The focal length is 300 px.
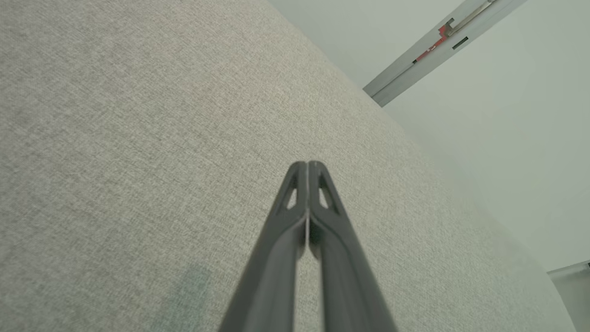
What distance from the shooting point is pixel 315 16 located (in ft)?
2.077

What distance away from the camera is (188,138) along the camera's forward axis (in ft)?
0.604

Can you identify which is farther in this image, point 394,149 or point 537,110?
point 537,110

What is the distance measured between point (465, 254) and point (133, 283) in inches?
13.67

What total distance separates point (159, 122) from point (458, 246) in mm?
337

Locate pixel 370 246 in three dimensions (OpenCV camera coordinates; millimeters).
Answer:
(62, 66, 242)

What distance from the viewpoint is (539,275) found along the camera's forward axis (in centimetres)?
52.7

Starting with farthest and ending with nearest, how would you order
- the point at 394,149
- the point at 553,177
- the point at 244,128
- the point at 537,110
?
the point at 553,177 → the point at 537,110 → the point at 394,149 → the point at 244,128

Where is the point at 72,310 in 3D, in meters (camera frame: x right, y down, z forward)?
(-0.089, 0.058, 0.118)

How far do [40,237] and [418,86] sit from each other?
2.409ft

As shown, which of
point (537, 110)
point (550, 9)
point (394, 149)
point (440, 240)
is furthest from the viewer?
point (537, 110)

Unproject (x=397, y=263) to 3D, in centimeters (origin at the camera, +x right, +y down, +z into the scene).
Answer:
(8.8, 8.3, 25.3)

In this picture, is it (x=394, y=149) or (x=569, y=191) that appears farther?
(x=569, y=191)

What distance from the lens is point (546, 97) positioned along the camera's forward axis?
643 mm

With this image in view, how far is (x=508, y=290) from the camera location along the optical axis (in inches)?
14.63

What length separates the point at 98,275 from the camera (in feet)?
0.416

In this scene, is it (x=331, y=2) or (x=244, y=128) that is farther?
(x=331, y=2)

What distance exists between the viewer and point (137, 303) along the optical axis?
5.18 inches

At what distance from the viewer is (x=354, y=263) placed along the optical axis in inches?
2.63

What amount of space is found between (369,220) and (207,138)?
153 millimetres

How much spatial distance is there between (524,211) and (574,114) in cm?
34.5

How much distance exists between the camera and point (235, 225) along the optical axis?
17.7 centimetres

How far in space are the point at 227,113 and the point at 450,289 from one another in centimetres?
26.5
